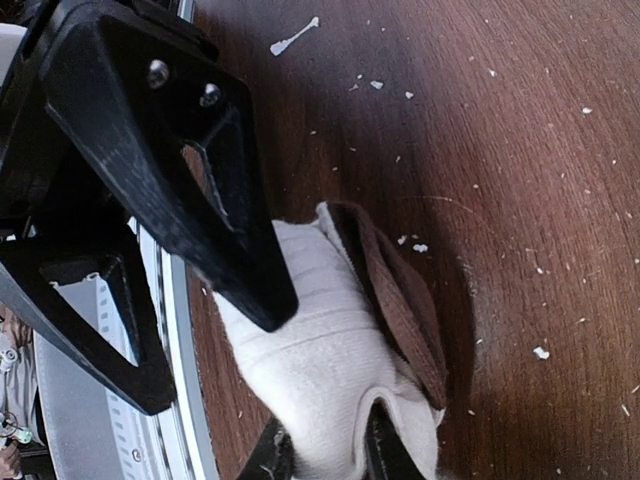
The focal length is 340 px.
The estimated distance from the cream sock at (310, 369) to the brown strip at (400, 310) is 1.1 inches.
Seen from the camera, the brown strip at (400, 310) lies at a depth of 3.4 inches.
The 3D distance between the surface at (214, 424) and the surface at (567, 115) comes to 7.6 inches.
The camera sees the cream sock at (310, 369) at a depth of 2.9 inches.
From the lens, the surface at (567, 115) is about 3.1 inches away.
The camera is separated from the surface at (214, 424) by 5.8 inches.
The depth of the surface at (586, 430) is 2.6 inches.
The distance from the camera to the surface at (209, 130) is 3.7 inches.
